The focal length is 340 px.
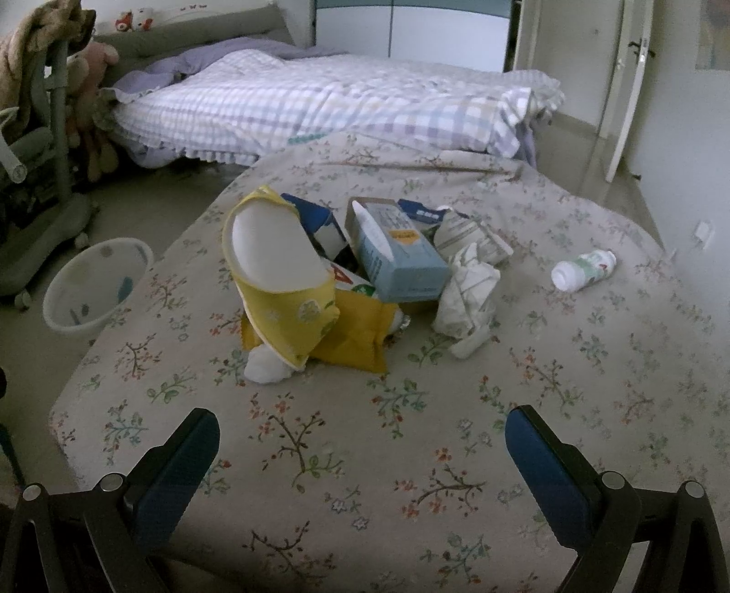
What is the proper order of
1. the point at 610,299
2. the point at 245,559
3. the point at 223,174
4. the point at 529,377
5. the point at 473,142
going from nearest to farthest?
the point at 245,559 < the point at 529,377 < the point at 610,299 < the point at 473,142 < the point at 223,174

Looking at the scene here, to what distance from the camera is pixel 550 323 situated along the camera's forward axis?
31.1cm

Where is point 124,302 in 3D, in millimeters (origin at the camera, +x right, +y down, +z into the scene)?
(-269, -8, 310)

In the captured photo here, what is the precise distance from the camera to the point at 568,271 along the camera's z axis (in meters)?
0.34

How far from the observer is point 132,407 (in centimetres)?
21.6

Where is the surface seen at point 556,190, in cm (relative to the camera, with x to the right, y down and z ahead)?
(33.8, -21.1, 51.2)

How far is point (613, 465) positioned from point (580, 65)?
418.9cm

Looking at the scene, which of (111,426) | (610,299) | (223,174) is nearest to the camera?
(111,426)

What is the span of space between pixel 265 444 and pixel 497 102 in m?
0.56

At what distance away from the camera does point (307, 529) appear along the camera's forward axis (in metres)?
0.17

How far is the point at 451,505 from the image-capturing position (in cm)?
18.6

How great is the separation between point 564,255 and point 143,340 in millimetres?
500

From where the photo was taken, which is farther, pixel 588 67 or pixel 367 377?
pixel 588 67

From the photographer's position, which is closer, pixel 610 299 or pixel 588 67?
pixel 610 299

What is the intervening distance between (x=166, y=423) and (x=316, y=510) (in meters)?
0.13

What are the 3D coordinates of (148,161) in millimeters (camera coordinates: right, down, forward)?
(-850, -576, 1038)

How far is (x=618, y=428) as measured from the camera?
227 millimetres

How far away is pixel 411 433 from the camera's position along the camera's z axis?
0.22m

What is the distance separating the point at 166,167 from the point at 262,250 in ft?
5.06

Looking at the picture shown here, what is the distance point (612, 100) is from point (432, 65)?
2925 mm

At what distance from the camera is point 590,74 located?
2468 mm

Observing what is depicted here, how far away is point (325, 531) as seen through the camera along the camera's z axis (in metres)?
0.17

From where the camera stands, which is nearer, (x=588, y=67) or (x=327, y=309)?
(x=327, y=309)
